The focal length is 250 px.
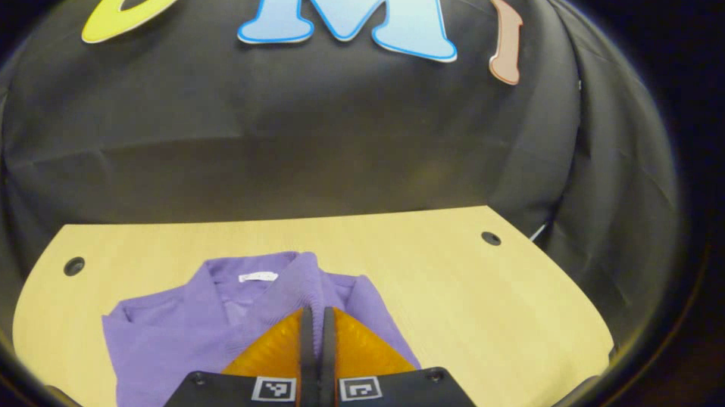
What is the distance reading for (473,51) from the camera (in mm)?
377

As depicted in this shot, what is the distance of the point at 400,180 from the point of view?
1.672 feet

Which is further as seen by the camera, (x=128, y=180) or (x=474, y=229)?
(x=474, y=229)

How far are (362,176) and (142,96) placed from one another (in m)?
0.469

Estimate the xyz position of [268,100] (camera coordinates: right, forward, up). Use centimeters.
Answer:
(-14.8, 34.7, 19.8)

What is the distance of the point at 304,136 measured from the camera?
1.320 ft

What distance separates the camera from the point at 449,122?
1.509 feet

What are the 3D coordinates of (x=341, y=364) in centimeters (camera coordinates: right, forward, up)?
(-0.5, 8.1, -7.7)

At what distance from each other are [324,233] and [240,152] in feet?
0.751

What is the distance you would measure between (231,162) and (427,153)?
385mm

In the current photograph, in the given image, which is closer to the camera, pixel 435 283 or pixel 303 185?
pixel 435 283

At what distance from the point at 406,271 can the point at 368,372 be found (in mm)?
314

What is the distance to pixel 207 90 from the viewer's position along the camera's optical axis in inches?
11.82

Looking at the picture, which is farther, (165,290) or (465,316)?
(465,316)

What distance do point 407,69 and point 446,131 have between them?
6.55 inches

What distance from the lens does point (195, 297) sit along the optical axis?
0.789 ft

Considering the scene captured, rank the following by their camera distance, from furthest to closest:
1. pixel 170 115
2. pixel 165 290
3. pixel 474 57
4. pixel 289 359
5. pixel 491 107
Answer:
pixel 491 107, pixel 474 57, pixel 170 115, pixel 165 290, pixel 289 359

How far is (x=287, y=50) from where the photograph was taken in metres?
0.312

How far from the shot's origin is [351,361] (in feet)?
0.276

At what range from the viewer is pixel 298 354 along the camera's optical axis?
85 millimetres

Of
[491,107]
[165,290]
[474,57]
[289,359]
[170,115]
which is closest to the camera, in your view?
[289,359]

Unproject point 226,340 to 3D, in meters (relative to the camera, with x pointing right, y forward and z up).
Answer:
(-0.141, 0.195, -0.174)

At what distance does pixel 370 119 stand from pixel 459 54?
263mm
